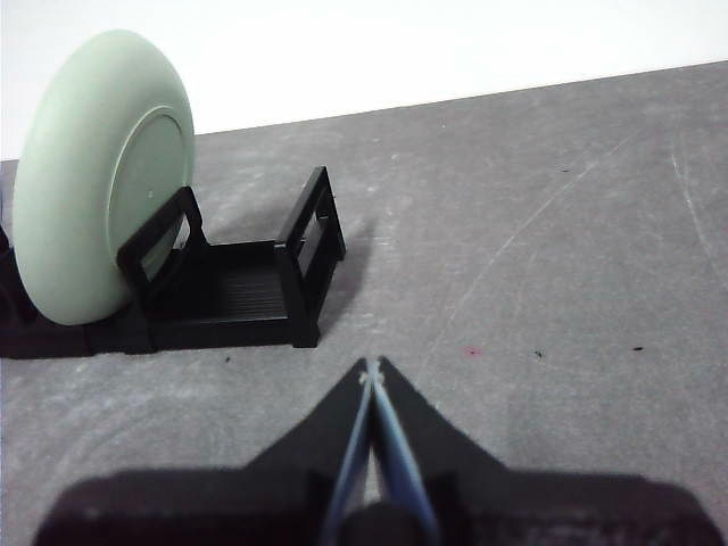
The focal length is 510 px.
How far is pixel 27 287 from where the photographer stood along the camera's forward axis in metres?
0.29

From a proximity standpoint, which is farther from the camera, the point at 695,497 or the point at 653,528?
the point at 695,497

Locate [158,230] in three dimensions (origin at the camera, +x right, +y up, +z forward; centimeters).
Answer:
(-15.3, 2.9, 36.6)

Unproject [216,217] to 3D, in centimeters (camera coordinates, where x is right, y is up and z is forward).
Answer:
(-16.5, 5.7, 54.0)

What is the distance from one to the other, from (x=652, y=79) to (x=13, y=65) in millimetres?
938

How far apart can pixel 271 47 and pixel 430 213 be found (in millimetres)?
440

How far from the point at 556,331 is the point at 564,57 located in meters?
0.54

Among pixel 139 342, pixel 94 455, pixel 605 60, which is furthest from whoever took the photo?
pixel 605 60

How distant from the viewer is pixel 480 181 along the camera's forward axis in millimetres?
502

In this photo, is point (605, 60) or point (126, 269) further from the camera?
point (605, 60)

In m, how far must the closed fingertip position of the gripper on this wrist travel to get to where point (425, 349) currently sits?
0.19

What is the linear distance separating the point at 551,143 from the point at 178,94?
1.238 ft

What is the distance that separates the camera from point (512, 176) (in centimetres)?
50.0

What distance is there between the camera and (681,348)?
28.4cm

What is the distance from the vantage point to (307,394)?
303mm

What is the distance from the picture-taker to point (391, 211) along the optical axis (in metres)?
0.48

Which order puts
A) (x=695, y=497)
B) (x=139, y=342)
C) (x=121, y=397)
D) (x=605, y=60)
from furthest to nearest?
(x=605, y=60)
(x=139, y=342)
(x=121, y=397)
(x=695, y=497)

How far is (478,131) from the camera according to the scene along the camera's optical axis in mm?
619

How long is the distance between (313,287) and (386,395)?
0.823 feet

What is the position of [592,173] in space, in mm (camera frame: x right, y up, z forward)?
(202, 90, 475)

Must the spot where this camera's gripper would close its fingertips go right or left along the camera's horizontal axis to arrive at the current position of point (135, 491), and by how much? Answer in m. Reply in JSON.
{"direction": "left", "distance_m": 0.025}

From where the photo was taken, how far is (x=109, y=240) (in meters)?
0.31

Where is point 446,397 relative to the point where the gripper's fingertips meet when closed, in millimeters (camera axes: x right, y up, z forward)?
(40, -44, 149)

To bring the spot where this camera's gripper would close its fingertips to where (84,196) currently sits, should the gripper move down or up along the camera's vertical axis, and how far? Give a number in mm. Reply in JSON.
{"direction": "up", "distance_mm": 67}

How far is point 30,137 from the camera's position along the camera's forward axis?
0.852ft

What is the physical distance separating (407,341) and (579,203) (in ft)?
0.70

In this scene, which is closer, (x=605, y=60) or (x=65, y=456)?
(x=65, y=456)
